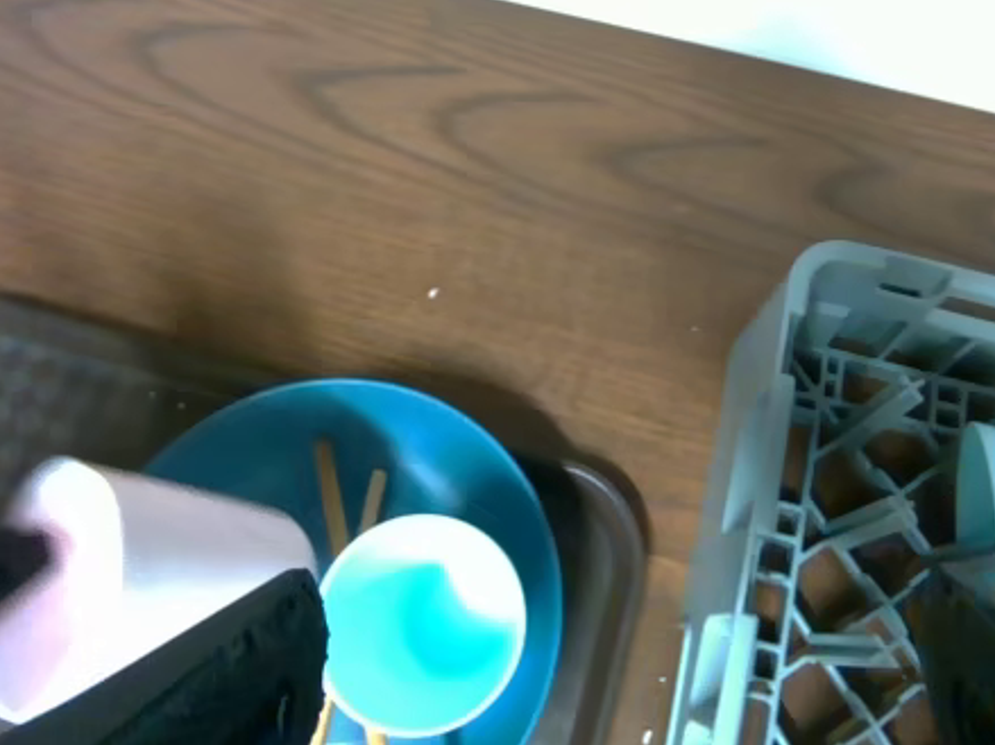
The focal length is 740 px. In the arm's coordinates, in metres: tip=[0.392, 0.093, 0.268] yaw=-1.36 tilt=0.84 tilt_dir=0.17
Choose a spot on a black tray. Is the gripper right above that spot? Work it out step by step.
Black tray: pixel (26, 386)
Where the gripper would land: (580, 664)
Gap right in the image ≈ -0.290 m
Gap up in the image ≈ 0.131 m
Image right, in the arm's axes = (cos(yaw), sin(yaw)) = (cos(-1.36), sin(-1.36)) = (0.209, -0.978)
Image up, in the arm's axes = (-sin(yaw), cos(yaw)) = (0.978, 0.209)
Move = gap right × image right + gap up × image up = -0.290 × (0.209, -0.978) + 0.131 × (0.978, 0.209) = (0.068, 0.311) m
Goal = tip + move = (0.392, 0.093) + (0.068, 0.311) = (0.460, 0.404) m
Length of the move = √(0.068² + 0.311²) = 0.318 m
Lined up (within 0.02 m)? 0.318 ≥ 0.02, so no
